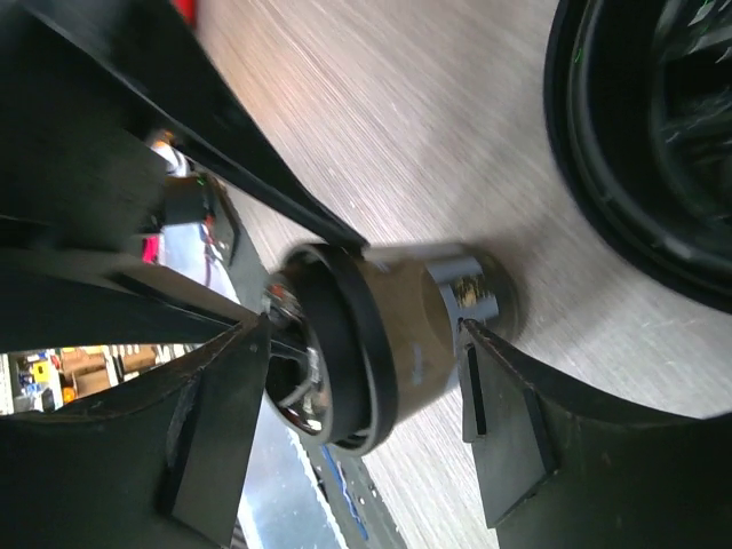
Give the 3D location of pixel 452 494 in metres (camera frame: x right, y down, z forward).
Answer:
(0.053, 0.139, 0.280)

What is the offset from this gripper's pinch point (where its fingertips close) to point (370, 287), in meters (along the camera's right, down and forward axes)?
(0.004, -0.013, 0.003)

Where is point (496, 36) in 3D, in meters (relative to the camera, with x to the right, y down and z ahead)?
(0.057, -0.104, 0.195)

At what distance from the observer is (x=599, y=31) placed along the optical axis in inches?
3.40

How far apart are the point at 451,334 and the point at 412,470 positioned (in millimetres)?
186

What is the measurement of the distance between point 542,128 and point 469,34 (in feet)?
0.199

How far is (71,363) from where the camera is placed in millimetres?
3410

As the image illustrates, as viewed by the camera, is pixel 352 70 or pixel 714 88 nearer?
pixel 714 88

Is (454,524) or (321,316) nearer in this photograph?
(321,316)

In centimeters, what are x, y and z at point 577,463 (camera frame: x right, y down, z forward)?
(3.0, 2.7, 6.4)

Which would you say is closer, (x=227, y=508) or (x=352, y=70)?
(x=227, y=508)

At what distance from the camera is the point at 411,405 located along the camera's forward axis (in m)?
0.159

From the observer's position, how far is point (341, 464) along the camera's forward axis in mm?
411

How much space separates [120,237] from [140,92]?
0.079m

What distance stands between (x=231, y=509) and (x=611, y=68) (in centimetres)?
13.4

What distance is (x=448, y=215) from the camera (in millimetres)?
239

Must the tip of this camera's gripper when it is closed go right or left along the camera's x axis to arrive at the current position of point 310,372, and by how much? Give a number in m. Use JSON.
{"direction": "left", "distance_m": 0.019}

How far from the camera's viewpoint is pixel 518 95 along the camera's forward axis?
191mm

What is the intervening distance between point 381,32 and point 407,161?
0.076m

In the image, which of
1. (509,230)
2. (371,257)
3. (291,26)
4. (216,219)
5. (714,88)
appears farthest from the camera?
(216,219)

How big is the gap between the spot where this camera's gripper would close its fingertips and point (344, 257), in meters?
0.026

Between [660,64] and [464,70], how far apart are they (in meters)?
0.137

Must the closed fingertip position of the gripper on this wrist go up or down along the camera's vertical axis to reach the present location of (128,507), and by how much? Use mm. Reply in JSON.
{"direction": "down", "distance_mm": 17}

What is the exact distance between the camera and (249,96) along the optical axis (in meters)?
0.432

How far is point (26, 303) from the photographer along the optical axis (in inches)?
3.84

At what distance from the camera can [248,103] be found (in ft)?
1.436

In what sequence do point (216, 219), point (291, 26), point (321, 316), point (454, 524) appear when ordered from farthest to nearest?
point (216, 219)
point (291, 26)
point (454, 524)
point (321, 316)
